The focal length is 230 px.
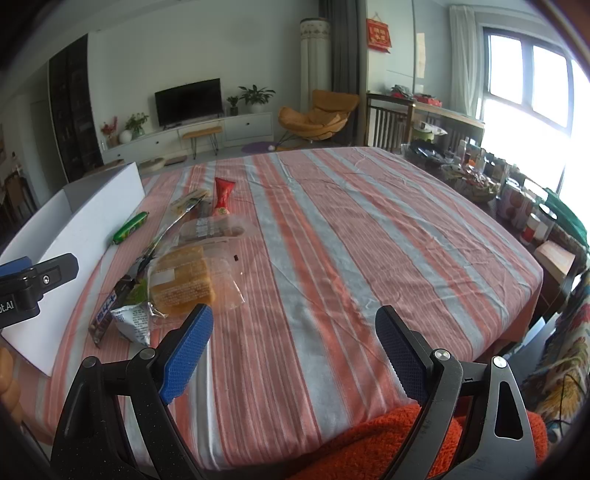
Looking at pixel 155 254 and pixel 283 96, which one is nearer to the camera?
pixel 155 254

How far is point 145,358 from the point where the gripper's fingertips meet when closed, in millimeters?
86

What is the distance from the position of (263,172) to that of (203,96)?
2671 millimetres

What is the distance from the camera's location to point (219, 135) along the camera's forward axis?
2554 millimetres

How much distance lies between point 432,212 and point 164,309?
0.491 meters

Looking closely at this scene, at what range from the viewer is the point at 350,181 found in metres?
0.512

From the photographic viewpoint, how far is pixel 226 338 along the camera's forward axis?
0.217 metres

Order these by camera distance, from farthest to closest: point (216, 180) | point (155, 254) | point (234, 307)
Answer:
1. point (216, 180)
2. point (155, 254)
3. point (234, 307)

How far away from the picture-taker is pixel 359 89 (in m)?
2.109

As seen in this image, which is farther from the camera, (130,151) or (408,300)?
(130,151)

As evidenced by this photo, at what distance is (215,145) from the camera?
8.478 feet

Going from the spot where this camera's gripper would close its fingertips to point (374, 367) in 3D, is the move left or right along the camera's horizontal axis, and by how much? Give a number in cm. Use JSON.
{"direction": "right", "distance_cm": 7.9}

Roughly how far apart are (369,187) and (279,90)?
2.834 meters

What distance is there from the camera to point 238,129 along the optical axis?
101.67 inches

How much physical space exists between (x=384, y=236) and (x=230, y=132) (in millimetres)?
2791

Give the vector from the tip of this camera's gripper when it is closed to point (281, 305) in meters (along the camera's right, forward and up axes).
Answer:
(-0.012, 0.121, -0.033)

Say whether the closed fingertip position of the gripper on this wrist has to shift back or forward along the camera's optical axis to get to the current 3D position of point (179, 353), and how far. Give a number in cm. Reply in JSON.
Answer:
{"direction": "back", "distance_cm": 5.7}

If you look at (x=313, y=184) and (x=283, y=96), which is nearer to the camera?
(x=313, y=184)

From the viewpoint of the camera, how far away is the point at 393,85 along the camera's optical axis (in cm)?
205.2

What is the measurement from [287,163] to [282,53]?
2.824 metres

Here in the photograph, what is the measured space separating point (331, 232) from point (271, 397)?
0.837 ft

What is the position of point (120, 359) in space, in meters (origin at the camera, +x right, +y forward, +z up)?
(-0.196, 0.180, -0.132)

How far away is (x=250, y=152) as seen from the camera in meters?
2.394

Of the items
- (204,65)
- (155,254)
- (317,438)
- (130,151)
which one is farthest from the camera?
(130,151)

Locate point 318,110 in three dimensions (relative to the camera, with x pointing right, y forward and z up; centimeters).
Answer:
(29.5, 224.3, 150.5)

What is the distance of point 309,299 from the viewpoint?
0.841 ft

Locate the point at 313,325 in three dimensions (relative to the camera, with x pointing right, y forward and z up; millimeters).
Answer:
(23, 229, -86)
